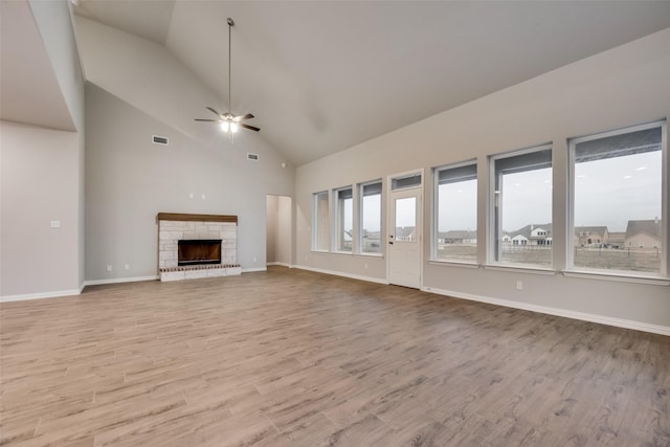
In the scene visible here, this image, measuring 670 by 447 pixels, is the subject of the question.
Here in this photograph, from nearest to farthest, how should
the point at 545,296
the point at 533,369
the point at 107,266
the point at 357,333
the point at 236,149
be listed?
the point at 533,369
the point at 357,333
the point at 545,296
the point at 107,266
the point at 236,149

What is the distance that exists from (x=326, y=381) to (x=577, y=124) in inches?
172

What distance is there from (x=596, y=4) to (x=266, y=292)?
19.4 feet

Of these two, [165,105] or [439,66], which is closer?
[439,66]

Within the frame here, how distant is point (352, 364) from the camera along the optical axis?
2.45 metres

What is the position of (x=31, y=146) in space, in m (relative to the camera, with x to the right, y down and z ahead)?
(-4.98, -1.27, 4.76)

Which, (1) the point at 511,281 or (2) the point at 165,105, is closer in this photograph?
(1) the point at 511,281

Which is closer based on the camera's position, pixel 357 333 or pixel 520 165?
pixel 357 333

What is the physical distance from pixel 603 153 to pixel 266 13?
5363 mm

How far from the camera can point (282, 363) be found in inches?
97.3

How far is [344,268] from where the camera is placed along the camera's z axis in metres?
7.51

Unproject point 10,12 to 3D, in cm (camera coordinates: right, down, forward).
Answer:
(-258, -169, 231)

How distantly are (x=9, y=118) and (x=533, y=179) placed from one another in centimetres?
818

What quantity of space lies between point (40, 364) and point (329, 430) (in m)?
2.58

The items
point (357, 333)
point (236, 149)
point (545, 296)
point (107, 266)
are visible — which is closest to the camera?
point (357, 333)

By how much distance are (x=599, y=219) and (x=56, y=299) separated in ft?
26.7

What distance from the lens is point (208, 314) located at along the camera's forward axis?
3936mm

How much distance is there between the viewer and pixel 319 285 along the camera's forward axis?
20.2ft

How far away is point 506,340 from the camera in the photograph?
3.01m

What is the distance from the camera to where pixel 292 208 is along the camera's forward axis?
9281 millimetres

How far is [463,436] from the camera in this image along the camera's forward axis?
160 cm

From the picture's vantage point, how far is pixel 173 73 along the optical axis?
23.4 feet

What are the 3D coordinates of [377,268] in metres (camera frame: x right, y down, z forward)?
(0.97, 1.03, 6.61)
